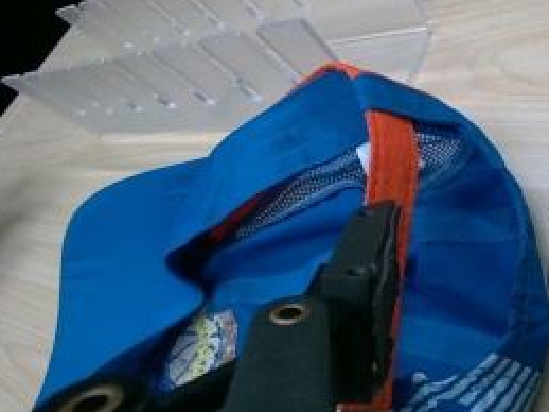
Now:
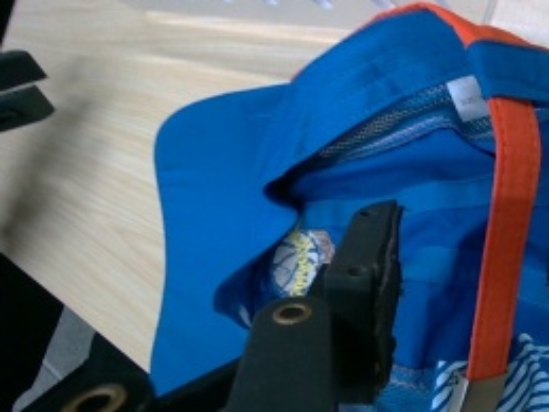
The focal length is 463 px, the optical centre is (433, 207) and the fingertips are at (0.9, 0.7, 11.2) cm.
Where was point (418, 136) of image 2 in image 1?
[327, 196]
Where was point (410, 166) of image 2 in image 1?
[320, 230]
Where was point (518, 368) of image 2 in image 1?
out of view
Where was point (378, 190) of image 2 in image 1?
[288, 263]
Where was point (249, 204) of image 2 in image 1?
[152, 281]
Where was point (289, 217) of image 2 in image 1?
[195, 297]
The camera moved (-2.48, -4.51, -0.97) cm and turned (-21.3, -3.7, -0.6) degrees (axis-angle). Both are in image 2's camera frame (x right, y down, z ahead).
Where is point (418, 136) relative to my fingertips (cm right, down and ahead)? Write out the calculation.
Same point in image 1: (327, 196)
Lens distortion: small
Corrected for the turn = (327, 196) rotated by (21.3, 3.7, 0.6) degrees = (352, 14)
Disparity in y = 14 - 136 = -122 px
Pixels from centre = 14 - 207 = -193 px
Depth = (focal length * move down - pixels from centre * move ahead) / disparity = (463 * (-4.51) - (-193) * (-0.97)) / (-122) = (-2088.13 - 187.21) / (-122) = -2275.34 / (-122) = 18.7 cm
Right of the camera = (x - centre x) * depth / focal length = (418 - 433) * 18.7 / 463 = -0.6 cm
Down from the camera = (y - centre y) * depth / focal length = (136 - 207) * 18.7 / 463 = -2.9 cm
From the fingertips = (right, down, depth) - fingertips = (-0.6, -2.9, 18.7) - (0.9, 0.7, 11.2) = (-1.5, -3.6, 7.5) cm
Would closing now pinch that exact spot? no
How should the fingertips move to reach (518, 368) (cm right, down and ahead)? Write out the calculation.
Same point in image 1: out of view, so can't triangulate
Estimated depth ≈ 13.8 cm
Right of the camera = (x - centre x) * depth / focal length = (518 - 433) * 13.8 / 463 = 2.5 cm
Down from the camera = (y - centre y) * depth / focal length = (368 - 207) * 13.8 / 463 = 4.8 cm
From the fingertips = (right, down, depth) - fingertips = (2.5, 4.8, 13.8) - (0.9, 0.7, 11.2) = (1.6, 4.1, 2.6) cm
Would closing now pinch that exact spot? no
